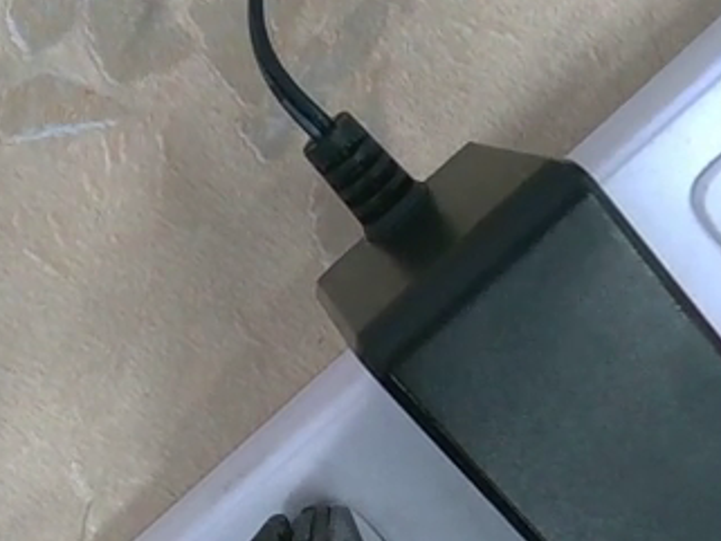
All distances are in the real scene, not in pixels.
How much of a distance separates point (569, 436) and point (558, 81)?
3.43 inches

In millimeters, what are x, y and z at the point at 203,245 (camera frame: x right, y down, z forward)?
(-28, -4, 170)

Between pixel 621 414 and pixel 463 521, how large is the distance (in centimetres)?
5.7

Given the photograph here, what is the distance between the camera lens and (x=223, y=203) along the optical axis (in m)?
0.169

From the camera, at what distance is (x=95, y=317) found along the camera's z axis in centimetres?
17.1

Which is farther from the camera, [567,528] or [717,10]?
[717,10]

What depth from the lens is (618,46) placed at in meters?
0.169

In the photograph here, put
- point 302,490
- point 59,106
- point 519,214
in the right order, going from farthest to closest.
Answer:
point 59,106
point 302,490
point 519,214

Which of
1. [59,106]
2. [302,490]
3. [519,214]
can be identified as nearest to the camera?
[519,214]

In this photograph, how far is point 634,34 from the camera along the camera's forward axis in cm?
16.9

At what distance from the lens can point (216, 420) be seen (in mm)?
174

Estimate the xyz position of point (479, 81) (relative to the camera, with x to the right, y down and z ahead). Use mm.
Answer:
(20, -32, 168)

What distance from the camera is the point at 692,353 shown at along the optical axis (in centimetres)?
9.8

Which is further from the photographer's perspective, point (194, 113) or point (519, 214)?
point (194, 113)

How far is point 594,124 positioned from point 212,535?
0.095 m

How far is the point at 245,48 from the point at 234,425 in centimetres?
6.6

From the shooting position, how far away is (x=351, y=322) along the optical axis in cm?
10.1

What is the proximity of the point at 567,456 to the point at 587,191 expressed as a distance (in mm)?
27

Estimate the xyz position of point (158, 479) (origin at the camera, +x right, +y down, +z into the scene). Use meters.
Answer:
(-0.037, 0.039, 0.175)

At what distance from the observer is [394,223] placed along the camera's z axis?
0.386ft

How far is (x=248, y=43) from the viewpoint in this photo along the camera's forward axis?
16.6cm

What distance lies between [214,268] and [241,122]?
0.025 m

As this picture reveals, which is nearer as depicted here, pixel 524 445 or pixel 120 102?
pixel 524 445
